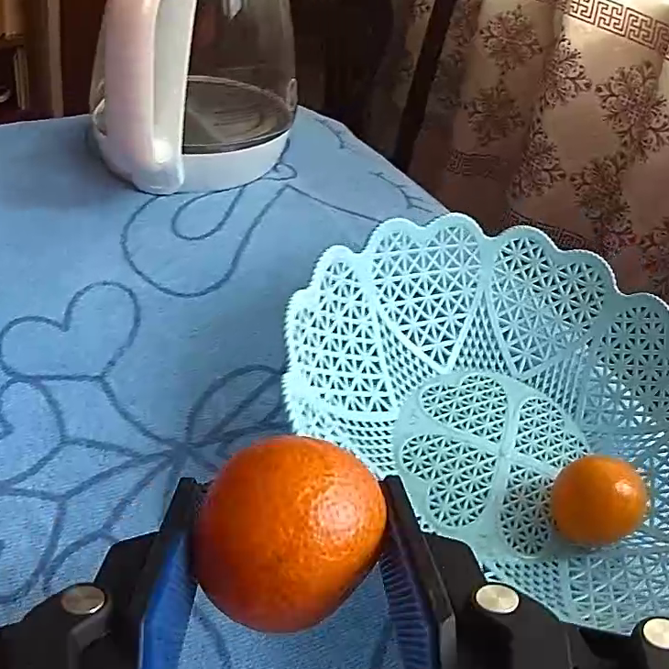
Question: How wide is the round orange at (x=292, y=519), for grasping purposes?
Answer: Roughly 3.3 cm.

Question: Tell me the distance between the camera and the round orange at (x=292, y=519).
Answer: Roughly 9.3 cm.

